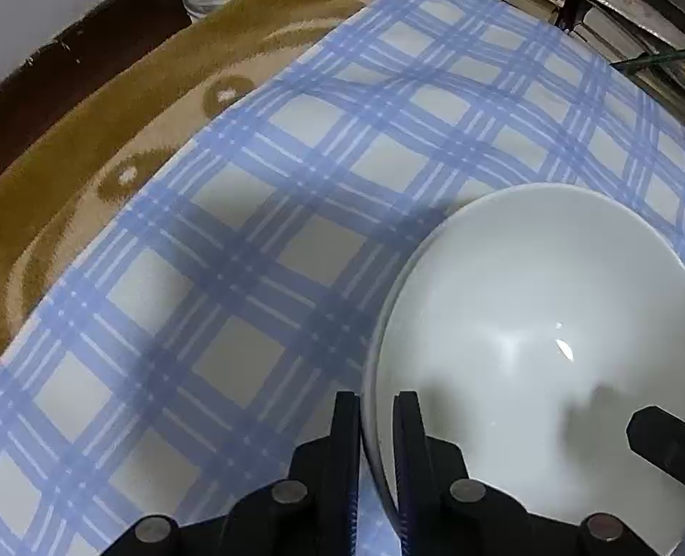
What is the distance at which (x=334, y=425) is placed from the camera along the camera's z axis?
10.2 centimetres

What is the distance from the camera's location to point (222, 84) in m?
0.241

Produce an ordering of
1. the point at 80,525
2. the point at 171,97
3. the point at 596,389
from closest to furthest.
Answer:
the point at 80,525 → the point at 596,389 → the point at 171,97

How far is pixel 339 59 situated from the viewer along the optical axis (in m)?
0.248

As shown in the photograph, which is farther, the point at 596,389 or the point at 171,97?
the point at 171,97

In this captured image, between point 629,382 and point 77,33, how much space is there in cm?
104.9

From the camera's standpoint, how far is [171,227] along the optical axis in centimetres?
19.0

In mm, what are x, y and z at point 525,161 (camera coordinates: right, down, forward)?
(96, -63, 217)

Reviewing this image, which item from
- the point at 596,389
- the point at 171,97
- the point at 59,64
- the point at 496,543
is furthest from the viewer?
the point at 59,64

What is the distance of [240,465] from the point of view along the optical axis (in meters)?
0.151

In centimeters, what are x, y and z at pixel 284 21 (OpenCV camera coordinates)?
(-4.5, -18.4, 28.1)

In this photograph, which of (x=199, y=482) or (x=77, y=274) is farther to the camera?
(x=77, y=274)

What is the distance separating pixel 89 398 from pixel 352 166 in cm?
15.7

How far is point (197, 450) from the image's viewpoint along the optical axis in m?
0.152

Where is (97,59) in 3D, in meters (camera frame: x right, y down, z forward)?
(-0.529, -0.465, 0.756)

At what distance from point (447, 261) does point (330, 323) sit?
5.9 cm

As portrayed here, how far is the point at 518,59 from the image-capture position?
26.2 cm

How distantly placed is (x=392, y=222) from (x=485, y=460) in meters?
0.108

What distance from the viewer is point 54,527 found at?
0.427 feet

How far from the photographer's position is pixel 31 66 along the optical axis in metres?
0.664

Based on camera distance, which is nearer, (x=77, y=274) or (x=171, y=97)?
(x=77, y=274)

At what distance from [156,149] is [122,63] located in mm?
755
